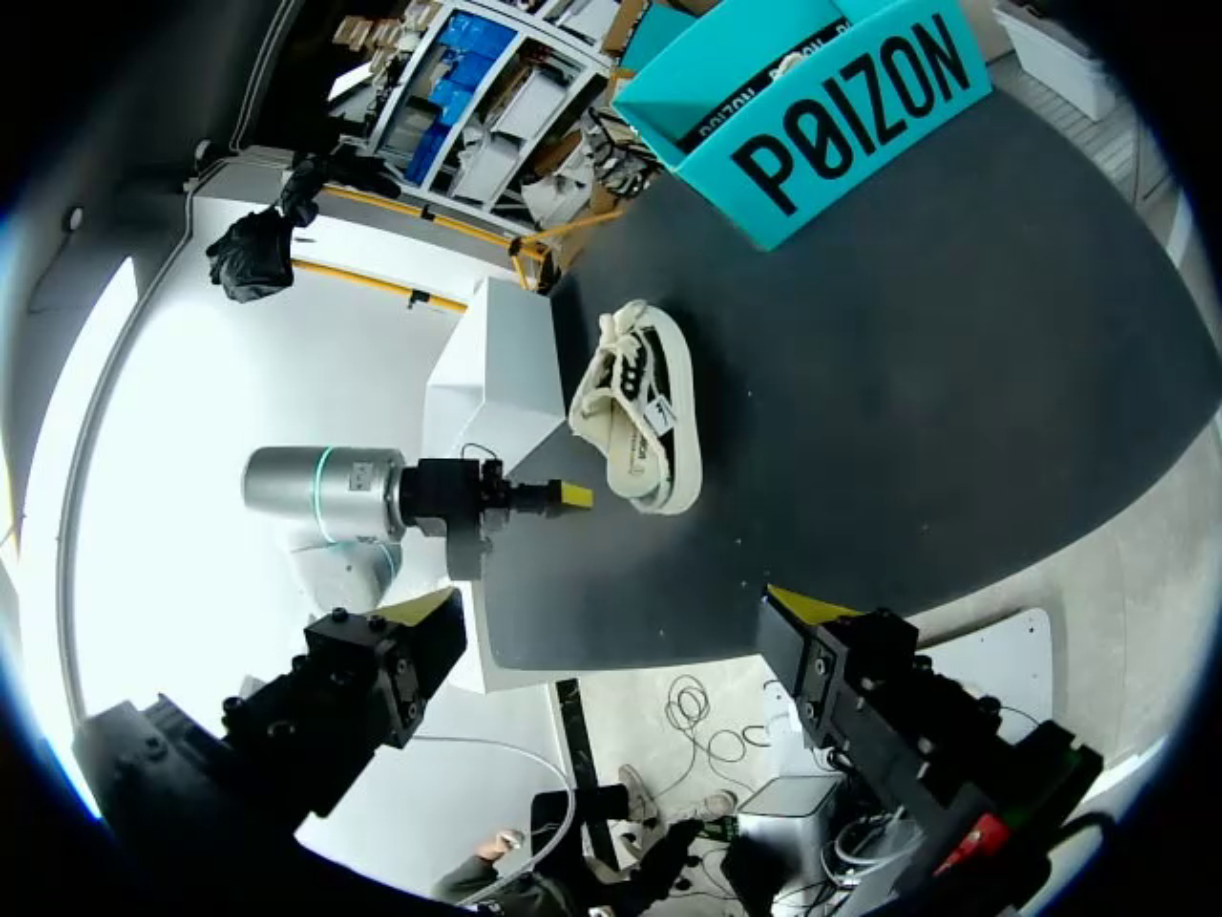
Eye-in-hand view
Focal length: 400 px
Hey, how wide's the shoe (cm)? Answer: roughly 13.8 cm
